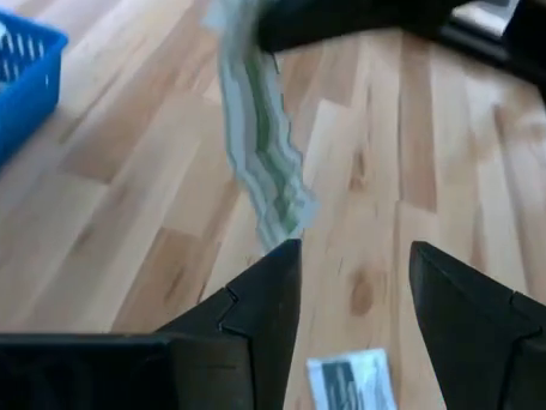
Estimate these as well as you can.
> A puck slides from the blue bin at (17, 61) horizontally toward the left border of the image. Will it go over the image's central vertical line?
no
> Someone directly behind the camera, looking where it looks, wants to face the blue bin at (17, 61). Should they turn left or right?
left
